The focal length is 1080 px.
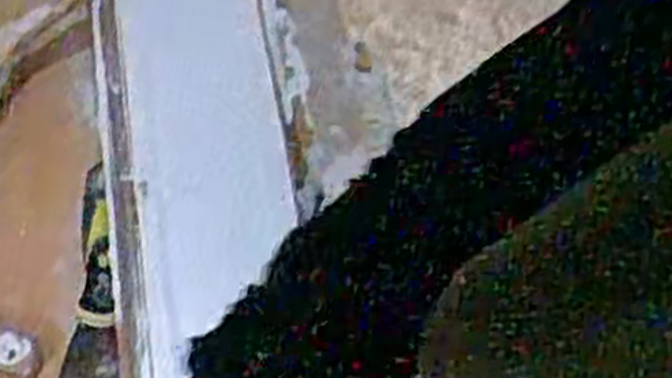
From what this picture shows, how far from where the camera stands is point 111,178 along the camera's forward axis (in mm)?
651

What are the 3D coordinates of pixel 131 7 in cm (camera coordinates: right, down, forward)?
(-13.3, -11.8, 69.2)

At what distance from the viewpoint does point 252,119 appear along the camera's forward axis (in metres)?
0.665

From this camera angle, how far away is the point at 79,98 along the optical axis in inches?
27.82

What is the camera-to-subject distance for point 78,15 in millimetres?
720

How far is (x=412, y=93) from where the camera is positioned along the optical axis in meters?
1.610

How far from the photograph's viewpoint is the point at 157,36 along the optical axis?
68.1 cm

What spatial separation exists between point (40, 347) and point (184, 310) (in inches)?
3.98

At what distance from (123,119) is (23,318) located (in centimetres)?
13.7

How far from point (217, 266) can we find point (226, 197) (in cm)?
4.7

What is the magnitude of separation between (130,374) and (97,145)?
0.514 feet

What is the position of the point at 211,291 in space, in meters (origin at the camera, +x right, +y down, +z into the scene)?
(-0.068, 0.056, 0.587)

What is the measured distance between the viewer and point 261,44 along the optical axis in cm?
69.1

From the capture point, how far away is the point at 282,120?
0.672 m

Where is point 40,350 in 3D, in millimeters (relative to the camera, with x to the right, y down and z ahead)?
(-171, 93, 612)

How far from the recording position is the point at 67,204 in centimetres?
66.9

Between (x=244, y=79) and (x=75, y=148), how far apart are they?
0.392 ft
